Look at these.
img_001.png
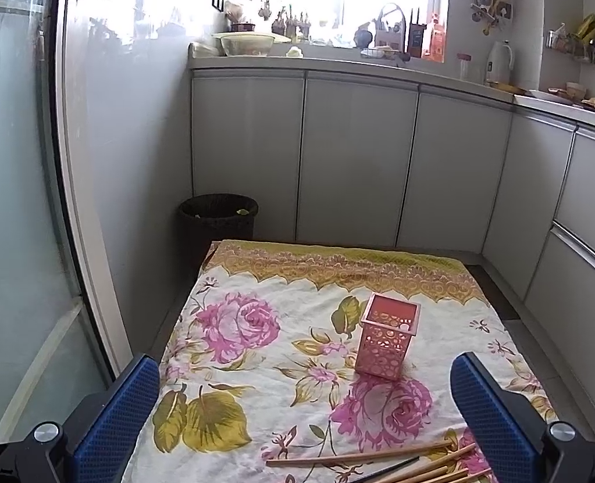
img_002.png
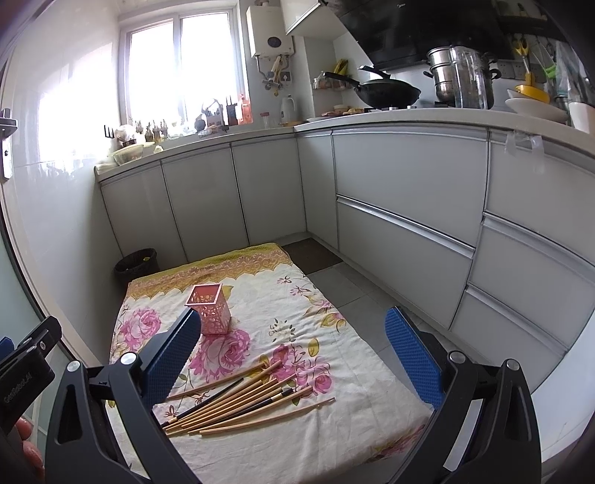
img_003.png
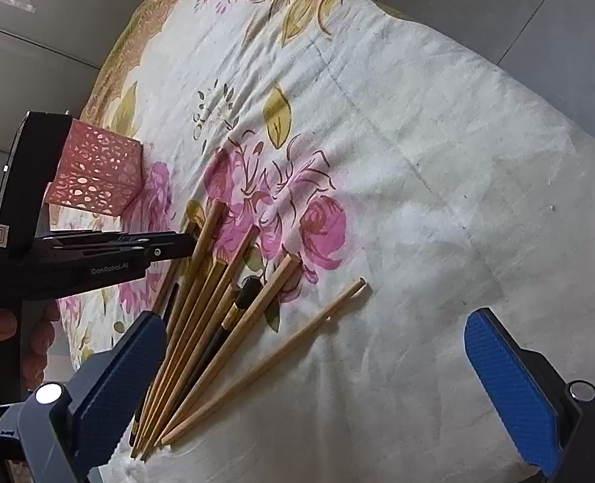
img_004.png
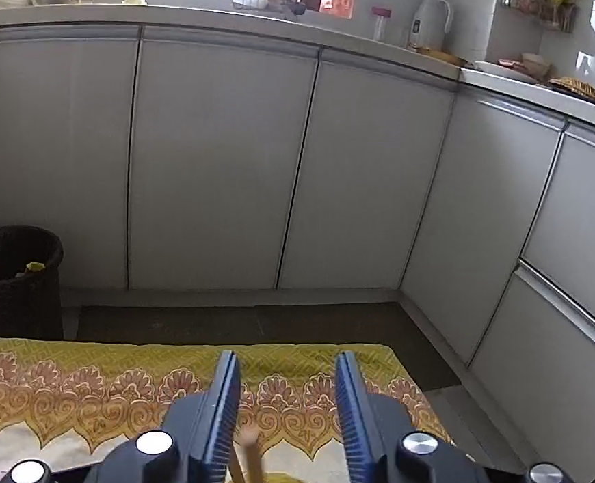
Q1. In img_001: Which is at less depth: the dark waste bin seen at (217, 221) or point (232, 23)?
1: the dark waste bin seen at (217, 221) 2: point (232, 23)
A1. 1: the dark waste bin seen at (217, 221)

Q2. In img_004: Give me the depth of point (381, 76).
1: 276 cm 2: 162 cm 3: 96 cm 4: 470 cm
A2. 3: 96 cm

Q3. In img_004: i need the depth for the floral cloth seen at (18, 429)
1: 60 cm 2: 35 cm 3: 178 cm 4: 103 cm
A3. 2: 35 cm

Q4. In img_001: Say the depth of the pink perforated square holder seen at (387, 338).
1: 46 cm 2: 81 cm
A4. 1: 46 cm

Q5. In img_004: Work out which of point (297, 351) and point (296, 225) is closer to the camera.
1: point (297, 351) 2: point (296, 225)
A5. 1: point (297, 351)

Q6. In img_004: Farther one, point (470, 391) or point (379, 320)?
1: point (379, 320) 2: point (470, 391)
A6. 1: point (379, 320)

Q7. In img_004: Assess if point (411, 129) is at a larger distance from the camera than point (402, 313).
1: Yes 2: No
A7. 2: No

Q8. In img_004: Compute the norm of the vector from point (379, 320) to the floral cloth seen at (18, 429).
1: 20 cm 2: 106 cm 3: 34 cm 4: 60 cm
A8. 2: 106 cm

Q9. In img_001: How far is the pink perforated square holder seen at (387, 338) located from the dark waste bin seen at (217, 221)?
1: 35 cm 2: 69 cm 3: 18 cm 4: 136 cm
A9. 2: 69 cm

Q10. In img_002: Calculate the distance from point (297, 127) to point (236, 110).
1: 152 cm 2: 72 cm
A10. 2: 72 cm

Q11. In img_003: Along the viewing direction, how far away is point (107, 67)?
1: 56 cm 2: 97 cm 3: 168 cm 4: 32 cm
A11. 1: 56 cm

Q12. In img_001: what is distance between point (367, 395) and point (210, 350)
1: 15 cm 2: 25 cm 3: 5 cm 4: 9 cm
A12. 2: 25 cm

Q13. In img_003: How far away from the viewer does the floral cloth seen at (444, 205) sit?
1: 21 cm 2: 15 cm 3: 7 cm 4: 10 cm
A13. 2: 15 cm

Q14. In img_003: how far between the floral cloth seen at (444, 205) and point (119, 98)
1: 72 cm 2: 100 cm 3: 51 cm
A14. 3: 51 cm

